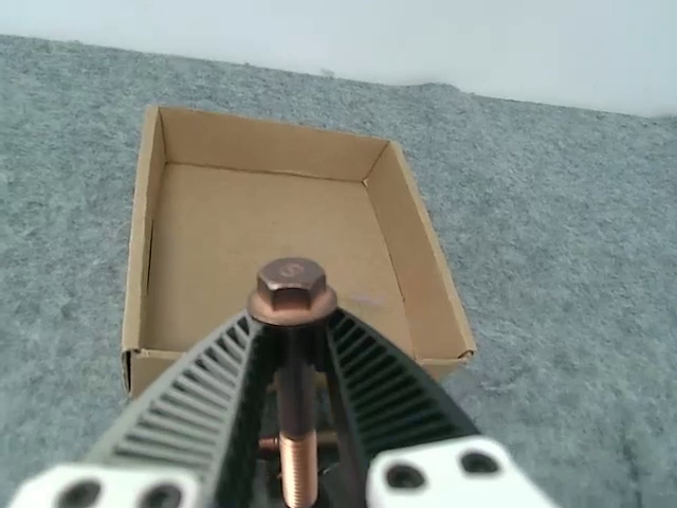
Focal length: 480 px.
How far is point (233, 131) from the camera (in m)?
0.298
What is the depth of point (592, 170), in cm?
44.0
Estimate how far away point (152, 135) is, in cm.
25.4
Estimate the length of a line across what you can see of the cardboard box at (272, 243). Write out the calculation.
Actual size ≈ 16.2 cm
Endpoints: (129, 251), (434, 234)
Size in pixels = √((434 - 129)² + (251 - 234)²) = 305 px
